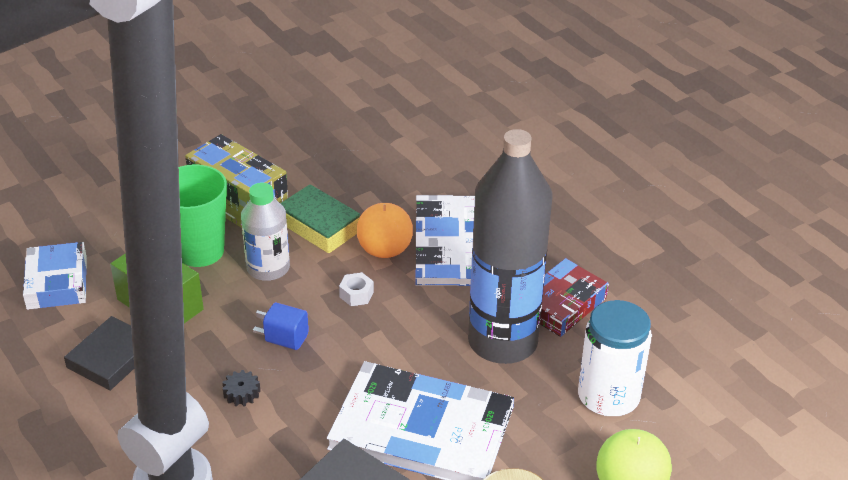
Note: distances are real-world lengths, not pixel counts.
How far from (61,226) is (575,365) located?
729 mm

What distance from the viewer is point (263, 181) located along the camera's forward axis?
171.4cm

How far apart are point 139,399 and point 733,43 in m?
1.261

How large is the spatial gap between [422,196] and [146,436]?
62.3cm

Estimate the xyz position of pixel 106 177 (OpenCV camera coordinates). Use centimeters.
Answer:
(-45.6, -9.0, 183.8)

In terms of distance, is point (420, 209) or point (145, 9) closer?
point (145, 9)

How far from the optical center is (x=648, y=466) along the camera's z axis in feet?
4.473

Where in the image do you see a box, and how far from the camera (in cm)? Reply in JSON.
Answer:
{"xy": [569, 296], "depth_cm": 161.8}

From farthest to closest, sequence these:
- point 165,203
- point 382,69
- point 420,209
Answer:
point 382,69
point 420,209
point 165,203

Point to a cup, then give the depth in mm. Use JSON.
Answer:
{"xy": [204, 218], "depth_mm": 1632}

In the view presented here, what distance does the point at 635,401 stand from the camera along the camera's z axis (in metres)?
1.497

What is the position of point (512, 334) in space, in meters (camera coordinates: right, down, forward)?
(0.106, 0.113, 1.535)

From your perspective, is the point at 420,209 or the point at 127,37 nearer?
the point at 127,37

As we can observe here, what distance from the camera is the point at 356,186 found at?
5.997ft

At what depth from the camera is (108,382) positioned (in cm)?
151.7

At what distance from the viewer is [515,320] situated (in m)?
1.520

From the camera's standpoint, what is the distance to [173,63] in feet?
3.288

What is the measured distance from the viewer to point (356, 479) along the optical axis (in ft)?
4.429

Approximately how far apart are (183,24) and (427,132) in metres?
0.509
